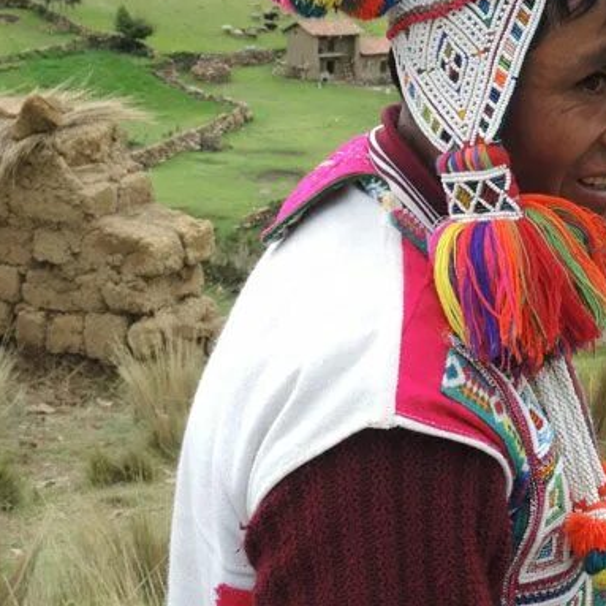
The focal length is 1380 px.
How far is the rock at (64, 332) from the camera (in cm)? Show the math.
Endpoints: (64, 314), (64, 355)
Physical size ≈ 30.0 cm
Size in pixels = 355 − 314 = 41 px
Depth = focal length × physical size ÷ size in pixels = 1380 × 30.0 ÷ 41 = 1009.8 cm
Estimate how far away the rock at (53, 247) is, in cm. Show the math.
Endpoints: (32, 247), (71, 247)
Physical size ≈ 28.5 cm
Size in pixels = 71 − 32 = 39 px
Depth = focal length × physical size ÷ size in pixels = 1380 × 28.5 ÷ 39 = 1008.5 cm
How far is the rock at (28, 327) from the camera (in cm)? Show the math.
Endpoints: (29, 307), (29, 348)
Physical size ≈ 30.1 cm
Size in pixels = 348 − 307 = 41 px
Depth = focal length × physical size ÷ size in pixels = 1380 × 30.1 ÷ 41 = 1013.1 cm
